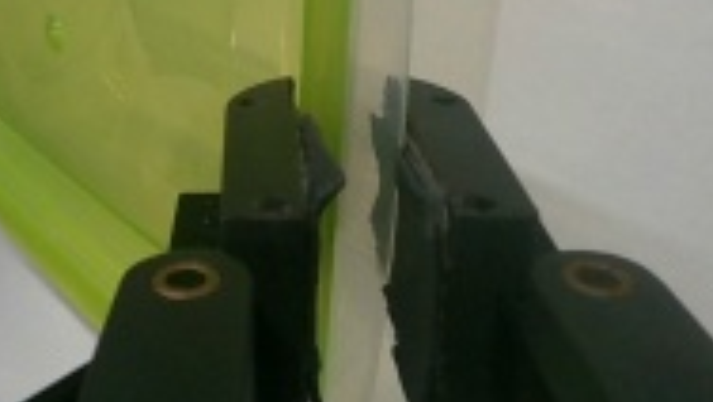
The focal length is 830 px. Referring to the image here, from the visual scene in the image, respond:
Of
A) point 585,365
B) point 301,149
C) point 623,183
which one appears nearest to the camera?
point 585,365

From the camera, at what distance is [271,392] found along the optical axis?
0.080 meters

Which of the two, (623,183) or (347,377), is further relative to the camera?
(623,183)

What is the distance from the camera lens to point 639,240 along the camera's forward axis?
18.3 cm

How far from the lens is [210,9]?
0.532 ft

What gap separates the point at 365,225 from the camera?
0.101m

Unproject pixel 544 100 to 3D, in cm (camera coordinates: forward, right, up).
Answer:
(20.5, 4.5, 2.5)

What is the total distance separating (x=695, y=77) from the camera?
191 millimetres

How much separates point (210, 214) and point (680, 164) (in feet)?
0.419

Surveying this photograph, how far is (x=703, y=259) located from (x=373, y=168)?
4.08 inches

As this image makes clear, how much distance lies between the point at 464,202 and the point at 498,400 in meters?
0.018

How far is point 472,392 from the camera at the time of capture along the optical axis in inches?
3.16

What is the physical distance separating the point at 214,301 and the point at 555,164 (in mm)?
142

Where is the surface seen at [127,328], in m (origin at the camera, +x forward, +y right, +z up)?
(0.065, -0.018, -0.010)

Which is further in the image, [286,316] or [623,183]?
[623,183]

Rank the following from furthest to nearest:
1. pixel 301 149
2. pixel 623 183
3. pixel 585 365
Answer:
pixel 623 183 > pixel 301 149 > pixel 585 365

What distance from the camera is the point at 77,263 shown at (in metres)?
0.215

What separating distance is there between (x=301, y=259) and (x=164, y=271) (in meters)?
0.013

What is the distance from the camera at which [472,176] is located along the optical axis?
0.085m

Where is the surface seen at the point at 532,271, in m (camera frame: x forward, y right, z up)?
(0.075, 0.015, -0.006)

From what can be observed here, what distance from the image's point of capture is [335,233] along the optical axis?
0.100 metres

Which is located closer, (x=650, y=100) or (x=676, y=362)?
(x=676, y=362)

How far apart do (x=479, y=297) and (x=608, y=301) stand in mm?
12
